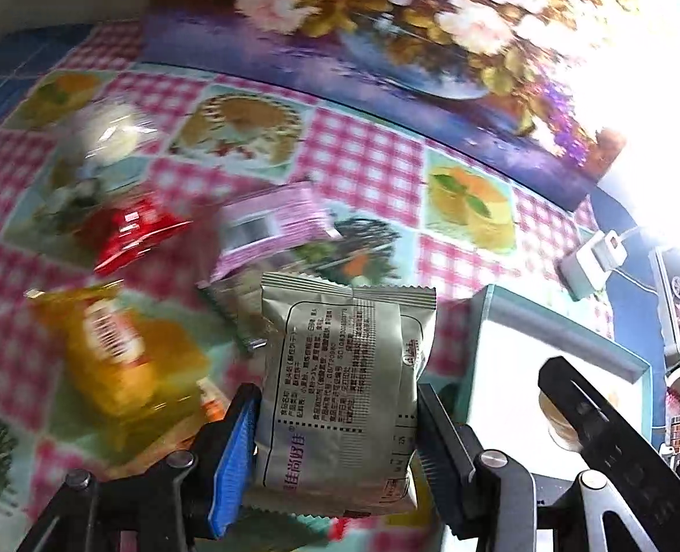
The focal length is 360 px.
distance from camera to pixel (628, 216)? (Unit: centimeters) Digits only. 48.7
Report the depth value at pixel (39, 381). (Unit: centimeters) Digits only. 17.4
Tell me the distance from the viewpoint to pixel (320, 491). (Unit: centimeters) Digits only. 9.2
Pixel (441, 208) and pixel (403, 385): which of them is farther from the lens? pixel (441, 208)
Let me know the depth of pixel (483, 33). (Unit: centimeters) Digits only. 27.4
For this image, determine the depth of pixel (328, 291). (Unit: centimeters) Digits only. 11.9
